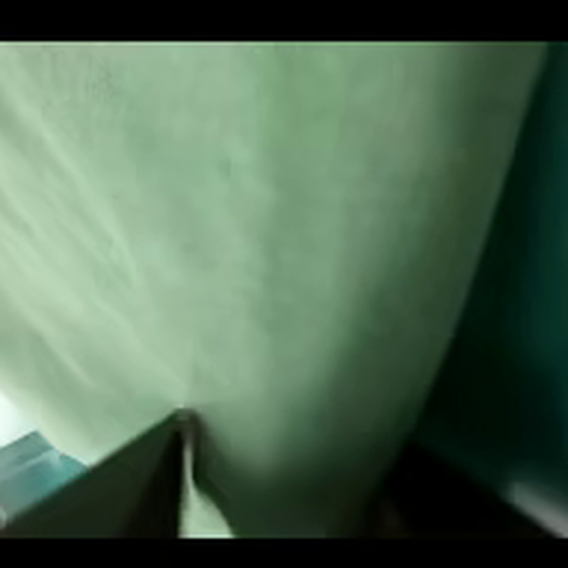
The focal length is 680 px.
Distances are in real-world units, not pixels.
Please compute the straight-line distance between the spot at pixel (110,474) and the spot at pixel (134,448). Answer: approx. 12 millimetres
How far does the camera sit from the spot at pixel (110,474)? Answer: approx. 122 millimetres
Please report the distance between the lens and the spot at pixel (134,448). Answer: approx. 134 millimetres
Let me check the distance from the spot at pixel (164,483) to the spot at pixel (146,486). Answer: approx. 15 millimetres
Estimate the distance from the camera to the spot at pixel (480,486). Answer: approx. 127 millimetres
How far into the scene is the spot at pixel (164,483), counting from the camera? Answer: approx. 136 millimetres
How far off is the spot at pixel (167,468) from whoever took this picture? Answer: approx. 137 millimetres
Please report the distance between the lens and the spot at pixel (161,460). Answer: approx. 133 millimetres
